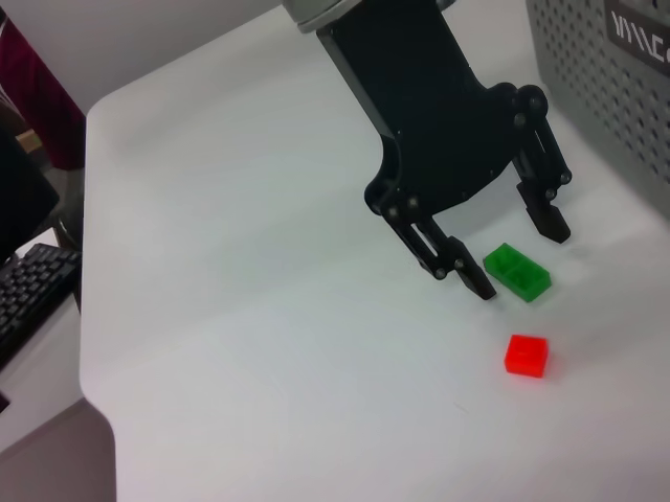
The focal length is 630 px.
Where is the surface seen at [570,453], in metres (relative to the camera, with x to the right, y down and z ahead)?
(0.092, 0.081, 0.258)

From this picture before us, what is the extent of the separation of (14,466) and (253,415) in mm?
447

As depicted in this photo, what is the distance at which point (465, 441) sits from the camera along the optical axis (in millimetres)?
277

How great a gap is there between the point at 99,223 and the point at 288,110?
174 mm

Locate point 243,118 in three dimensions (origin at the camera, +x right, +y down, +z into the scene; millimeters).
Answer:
(-82, -113, 530)

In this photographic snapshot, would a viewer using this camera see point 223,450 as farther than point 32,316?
No

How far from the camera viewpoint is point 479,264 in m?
0.34

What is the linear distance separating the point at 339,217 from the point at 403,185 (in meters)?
0.14

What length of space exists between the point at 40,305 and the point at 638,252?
2.267ft

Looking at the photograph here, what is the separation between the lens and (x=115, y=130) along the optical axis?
60.1 cm

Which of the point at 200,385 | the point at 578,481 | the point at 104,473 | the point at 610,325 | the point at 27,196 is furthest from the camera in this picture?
the point at 27,196

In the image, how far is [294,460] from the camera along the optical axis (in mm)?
301

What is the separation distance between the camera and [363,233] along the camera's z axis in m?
0.39

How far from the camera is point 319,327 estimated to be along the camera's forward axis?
1.146 ft

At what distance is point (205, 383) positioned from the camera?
0.35m

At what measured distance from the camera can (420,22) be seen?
9.08 inches

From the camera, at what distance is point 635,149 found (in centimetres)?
29.9

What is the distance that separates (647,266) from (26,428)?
0.63 metres

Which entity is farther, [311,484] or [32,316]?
[32,316]

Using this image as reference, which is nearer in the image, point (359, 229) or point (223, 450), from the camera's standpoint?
point (223, 450)

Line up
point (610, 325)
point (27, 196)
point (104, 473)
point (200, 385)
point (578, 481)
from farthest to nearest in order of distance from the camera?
1. point (27, 196)
2. point (104, 473)
3. point (200, 385)
4. point (610, 325)
5. point (578, 481)

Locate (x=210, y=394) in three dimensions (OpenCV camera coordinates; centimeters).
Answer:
(-7.1, 7.7, 34.7)

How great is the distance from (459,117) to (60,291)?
0.67m
